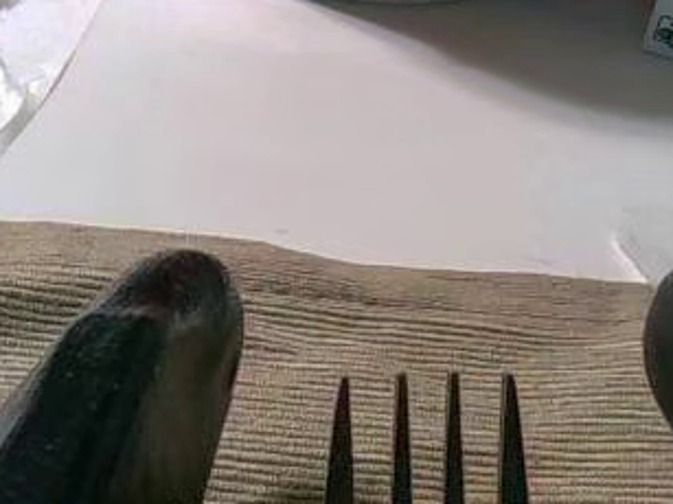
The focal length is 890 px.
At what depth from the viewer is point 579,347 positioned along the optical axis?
145mm

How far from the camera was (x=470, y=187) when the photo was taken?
17.9cm

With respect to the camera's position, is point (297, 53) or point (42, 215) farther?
point (297, 53)

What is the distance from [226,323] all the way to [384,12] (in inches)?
6.18

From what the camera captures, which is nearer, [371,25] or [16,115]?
[16,115]

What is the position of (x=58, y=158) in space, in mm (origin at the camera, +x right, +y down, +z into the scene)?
(-54, -18, 173)

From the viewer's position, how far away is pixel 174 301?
0.089 metres

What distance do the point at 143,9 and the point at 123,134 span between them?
58 millimetres

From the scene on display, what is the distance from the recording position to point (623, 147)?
197 mm

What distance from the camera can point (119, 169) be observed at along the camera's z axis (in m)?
0.172

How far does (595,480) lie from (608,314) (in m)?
0.037

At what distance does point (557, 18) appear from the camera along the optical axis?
0.807ft

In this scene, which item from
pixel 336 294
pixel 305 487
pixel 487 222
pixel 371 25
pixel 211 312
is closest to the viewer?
pixel 211 312

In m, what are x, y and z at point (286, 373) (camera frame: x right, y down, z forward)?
(-0.008, 0.018, 0.134)

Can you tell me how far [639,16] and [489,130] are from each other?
0.290 feet

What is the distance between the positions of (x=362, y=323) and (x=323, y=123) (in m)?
0.064

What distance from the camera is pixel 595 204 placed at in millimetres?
179

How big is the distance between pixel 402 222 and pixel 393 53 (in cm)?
7.0

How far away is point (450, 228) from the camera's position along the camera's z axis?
16.7 cm

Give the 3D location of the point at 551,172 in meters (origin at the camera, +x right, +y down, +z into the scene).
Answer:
(0.046, -0.017, 0.187)

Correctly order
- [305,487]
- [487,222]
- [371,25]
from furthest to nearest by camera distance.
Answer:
[371,25] → [487,222] → [305,487]

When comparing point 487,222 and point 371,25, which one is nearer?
point 487,222

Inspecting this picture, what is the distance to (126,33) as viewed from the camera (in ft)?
0.706
